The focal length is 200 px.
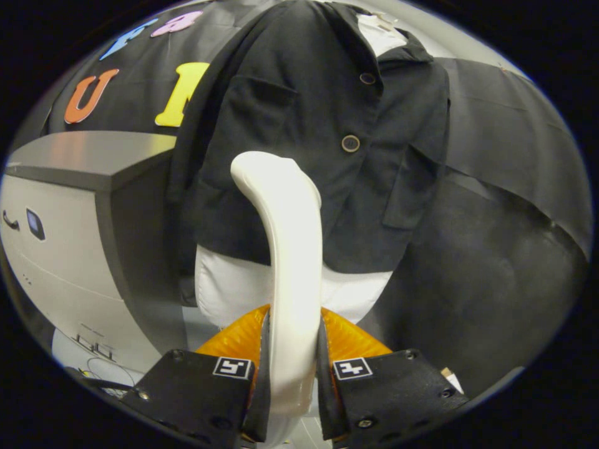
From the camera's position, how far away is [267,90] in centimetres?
17.0

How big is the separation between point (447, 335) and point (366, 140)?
0.719m

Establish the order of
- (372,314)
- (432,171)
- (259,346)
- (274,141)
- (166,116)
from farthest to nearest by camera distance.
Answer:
(372,314) → (166,116) → (432,171) → (274,141) → (259,346)

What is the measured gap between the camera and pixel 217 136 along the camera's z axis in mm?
188

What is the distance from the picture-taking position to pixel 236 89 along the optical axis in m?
0.166

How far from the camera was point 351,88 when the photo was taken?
7.40 inches

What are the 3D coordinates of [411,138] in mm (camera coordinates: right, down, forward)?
(169, -149, 242)

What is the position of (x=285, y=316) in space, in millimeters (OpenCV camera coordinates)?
(-8, 60, 103)

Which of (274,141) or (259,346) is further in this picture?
(274,141)

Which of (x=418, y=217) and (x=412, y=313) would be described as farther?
(x=412, y=313)

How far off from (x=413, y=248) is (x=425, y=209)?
0.380 meters

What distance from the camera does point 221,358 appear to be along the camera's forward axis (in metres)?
0.061

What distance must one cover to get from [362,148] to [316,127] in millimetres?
65

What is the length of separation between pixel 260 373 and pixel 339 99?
0.287 meters

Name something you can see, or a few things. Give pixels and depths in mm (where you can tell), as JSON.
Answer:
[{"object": "white padded form", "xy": [223, 287]}, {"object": "white steamer", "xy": [283, 249]}, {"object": "dark jacket", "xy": [324, 143], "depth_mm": 216}, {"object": "grey cabinet", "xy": [81, 218]}]

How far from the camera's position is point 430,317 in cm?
51.6

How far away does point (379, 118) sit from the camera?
0.218 meters

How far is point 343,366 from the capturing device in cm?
6.0
